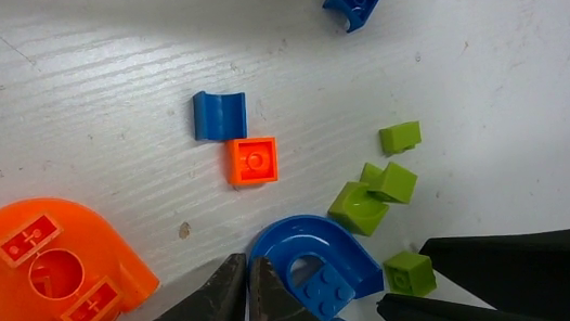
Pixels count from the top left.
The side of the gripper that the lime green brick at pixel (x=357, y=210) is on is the right.
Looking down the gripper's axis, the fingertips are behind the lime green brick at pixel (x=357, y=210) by 1.1 inches.
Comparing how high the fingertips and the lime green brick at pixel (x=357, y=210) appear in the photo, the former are lower.
